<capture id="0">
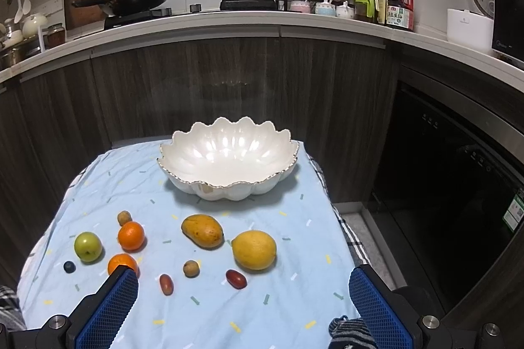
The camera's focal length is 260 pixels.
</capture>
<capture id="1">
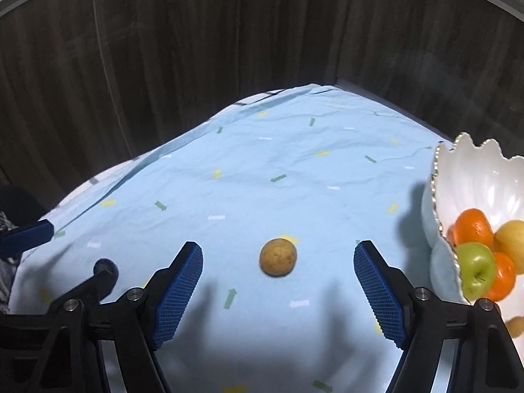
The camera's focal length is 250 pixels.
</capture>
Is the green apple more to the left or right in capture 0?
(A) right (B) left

B

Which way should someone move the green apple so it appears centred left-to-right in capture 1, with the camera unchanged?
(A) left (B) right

A

